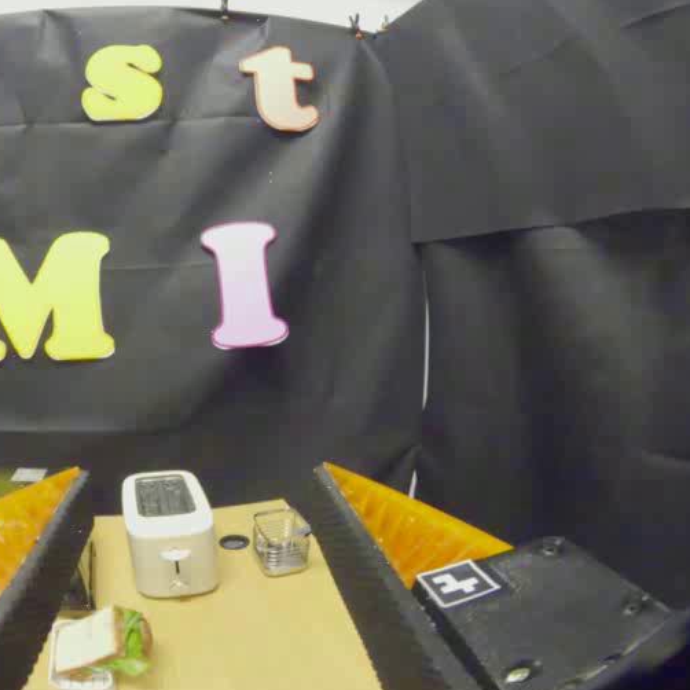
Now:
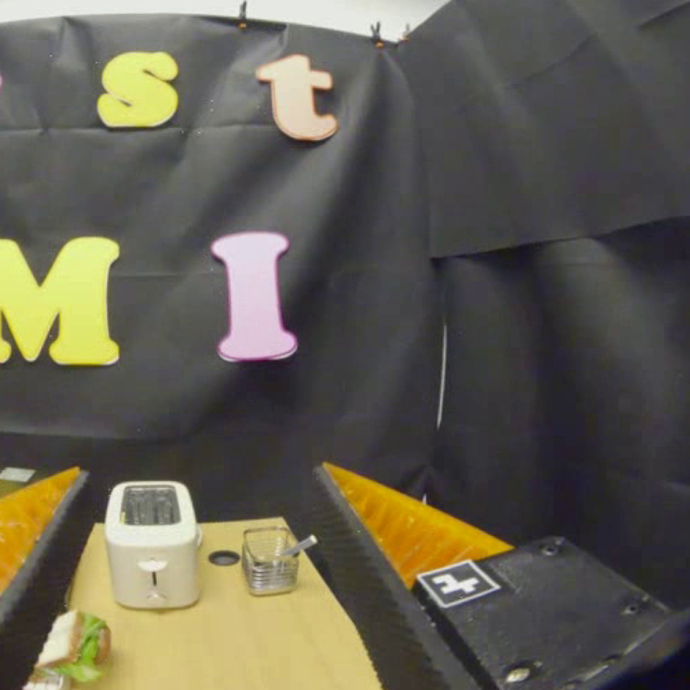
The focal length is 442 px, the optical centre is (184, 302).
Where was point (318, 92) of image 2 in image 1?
[300, 84]
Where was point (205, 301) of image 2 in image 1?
[197, 292]
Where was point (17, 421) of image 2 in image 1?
[15, 419]
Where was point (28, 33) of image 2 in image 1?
[8, 28]
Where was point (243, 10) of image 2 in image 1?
[225, 2]
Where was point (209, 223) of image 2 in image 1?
[197, 215]
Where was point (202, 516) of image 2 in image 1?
[213, 502]
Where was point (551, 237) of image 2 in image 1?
[531, 224]
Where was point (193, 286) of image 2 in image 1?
[184, 277]
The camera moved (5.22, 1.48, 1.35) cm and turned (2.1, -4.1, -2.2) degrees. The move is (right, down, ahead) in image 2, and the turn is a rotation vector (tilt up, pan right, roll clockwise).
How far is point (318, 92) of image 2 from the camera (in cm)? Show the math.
In image 1: (300, 84)
Lens distortion: too large to triangulate
Depth ≈ 97.8 cm
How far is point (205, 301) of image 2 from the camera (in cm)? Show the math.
In image 1: (197, 292)
Lens distortion: small
Corrected for the turn = (197, 292) rotated by (-2.1, 4.1, 2.2) degrees = (229, 309)
Parallax in x = 229 − 205 = 24 px
Pixels from centre = 229 − 184 = 45 px
Depth = (focal length × move right − pixels from centre × move ahead) ÷ parallax = (442 × 5.22 − 45 × 1.35) ÷ 24 = (2307.24 − 60.75) ÷ 24 = 2246.49 ÷ 24 = 93.6 cm
